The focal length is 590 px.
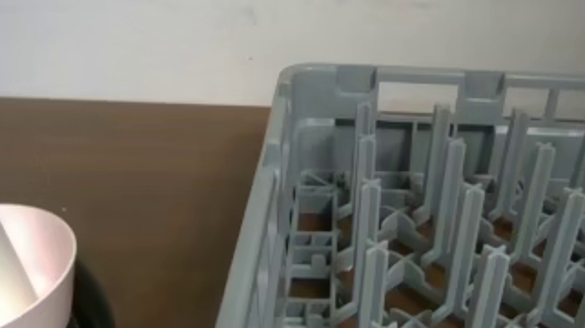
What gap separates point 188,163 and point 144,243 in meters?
0.12

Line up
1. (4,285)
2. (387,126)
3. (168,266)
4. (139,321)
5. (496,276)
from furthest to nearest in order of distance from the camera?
(387,126), (168,266), (139,321), (4,285), (496,276)

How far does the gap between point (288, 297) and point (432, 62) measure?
0.34m

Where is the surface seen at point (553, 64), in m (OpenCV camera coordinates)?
(0.265, -0.101, 0.583)

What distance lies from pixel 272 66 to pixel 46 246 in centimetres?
32.8

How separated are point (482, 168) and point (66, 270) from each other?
0.30 m

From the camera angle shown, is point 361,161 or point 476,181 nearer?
point 361,161

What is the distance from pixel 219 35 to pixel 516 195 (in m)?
0.32

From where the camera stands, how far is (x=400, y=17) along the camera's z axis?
57.1 cm

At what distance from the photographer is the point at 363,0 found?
56.7 cm

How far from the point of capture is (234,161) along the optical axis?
52.8 cm

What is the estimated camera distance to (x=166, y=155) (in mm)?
534

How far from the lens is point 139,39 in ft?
1.98

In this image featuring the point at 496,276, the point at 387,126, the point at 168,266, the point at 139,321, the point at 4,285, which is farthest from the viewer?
the point at 387,126

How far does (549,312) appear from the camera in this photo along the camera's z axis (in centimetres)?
32.5

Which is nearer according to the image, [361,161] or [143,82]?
[361,161]

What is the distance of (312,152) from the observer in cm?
45.3

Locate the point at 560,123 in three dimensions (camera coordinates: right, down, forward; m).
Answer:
(0.214, -0.033, 0.457)

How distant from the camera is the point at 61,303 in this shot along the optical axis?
0.30 metres

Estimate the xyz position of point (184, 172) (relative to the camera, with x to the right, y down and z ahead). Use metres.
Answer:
(-0.090, 0.007, 0.508)

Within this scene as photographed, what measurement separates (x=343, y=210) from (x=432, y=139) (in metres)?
0.08

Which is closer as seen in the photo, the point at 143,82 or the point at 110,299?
the point at 110,299

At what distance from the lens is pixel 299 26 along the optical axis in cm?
58.4
